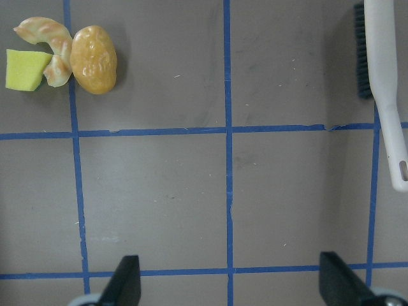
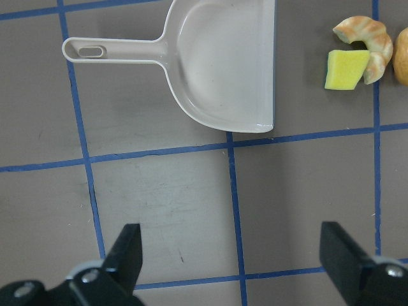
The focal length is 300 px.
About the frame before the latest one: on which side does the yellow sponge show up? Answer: left
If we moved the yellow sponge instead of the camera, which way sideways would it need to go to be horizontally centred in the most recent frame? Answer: left
